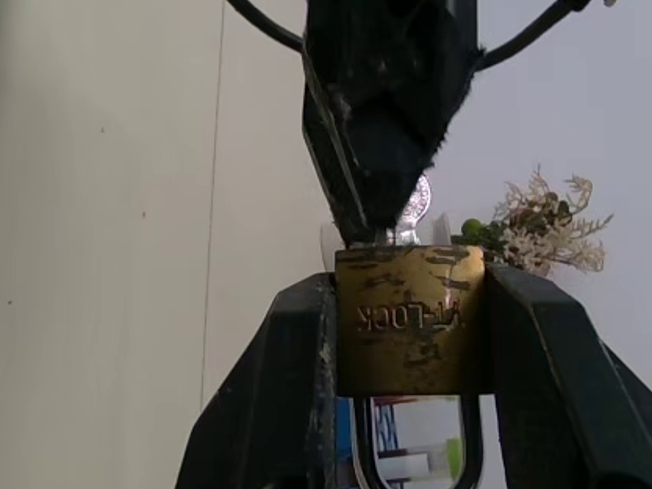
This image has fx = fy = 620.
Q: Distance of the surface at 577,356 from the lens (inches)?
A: 2.7 inches
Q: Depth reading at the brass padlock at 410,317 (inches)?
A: 3.7 inches
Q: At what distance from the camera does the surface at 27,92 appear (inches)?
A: 9.4 inches
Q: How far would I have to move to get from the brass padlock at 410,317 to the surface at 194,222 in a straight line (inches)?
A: 11.6 inches
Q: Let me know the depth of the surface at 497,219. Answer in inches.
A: 29.0 inches
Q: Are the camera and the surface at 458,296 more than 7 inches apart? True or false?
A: false
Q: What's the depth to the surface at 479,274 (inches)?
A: 3.7 inches
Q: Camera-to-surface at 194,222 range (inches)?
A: 14.7 inches
